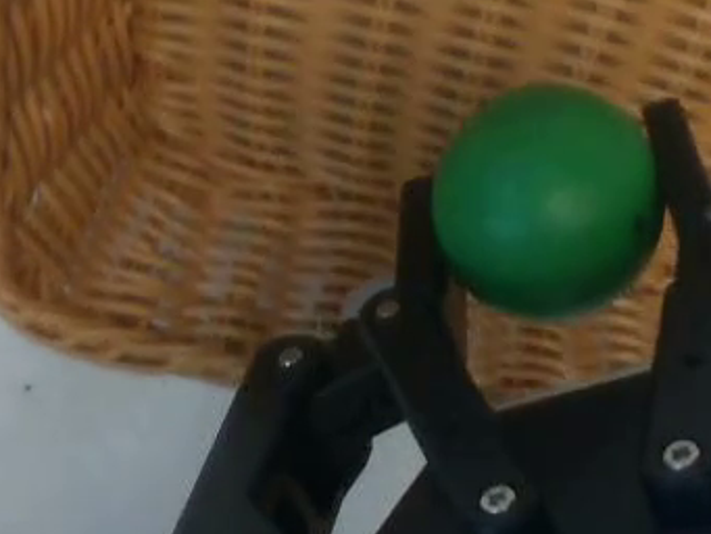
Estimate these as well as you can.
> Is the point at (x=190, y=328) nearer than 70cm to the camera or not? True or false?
True
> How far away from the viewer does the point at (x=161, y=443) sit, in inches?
16.0in
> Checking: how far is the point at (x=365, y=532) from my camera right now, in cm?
42.3cm
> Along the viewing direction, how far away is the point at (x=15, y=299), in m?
0.301m
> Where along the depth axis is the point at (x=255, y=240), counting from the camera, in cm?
32.8cm
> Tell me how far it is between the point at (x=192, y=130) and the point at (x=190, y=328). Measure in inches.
2.0in
